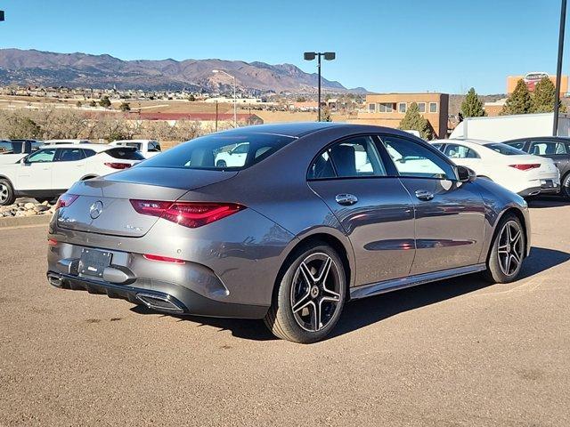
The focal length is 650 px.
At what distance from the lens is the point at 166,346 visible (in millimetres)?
4727

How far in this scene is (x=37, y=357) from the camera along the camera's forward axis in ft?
14.6

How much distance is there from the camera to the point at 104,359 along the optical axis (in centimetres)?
443

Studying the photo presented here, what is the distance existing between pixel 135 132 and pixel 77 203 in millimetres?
53818

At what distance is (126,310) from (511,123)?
2614 centimetres

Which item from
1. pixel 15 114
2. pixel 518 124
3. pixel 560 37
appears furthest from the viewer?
pixel 15 114

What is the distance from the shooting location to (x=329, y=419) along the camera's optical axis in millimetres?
3570

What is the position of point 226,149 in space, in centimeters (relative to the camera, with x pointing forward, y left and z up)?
(527, 47, 52)

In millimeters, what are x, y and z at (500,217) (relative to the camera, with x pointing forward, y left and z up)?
(6609, -2194, -41)

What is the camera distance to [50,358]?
14.5 feet

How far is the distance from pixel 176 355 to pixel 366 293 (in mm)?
1623

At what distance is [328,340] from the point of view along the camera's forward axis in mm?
4930

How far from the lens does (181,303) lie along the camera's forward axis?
14.0 ft

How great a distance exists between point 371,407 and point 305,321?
1.19 m

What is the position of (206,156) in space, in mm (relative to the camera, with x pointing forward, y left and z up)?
(5250, 636, 464)

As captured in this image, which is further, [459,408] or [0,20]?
[0,20]

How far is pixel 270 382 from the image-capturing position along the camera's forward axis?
4.07m

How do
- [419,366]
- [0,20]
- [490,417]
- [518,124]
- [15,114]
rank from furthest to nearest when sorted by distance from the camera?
[15,114] > [518,124] > [0,20] > [419,366] > [490,417]

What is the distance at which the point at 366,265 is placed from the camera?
5.19 m

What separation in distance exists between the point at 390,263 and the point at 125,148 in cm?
1215

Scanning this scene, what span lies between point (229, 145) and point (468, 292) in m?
2.89

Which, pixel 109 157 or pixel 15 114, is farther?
pixel 15 114
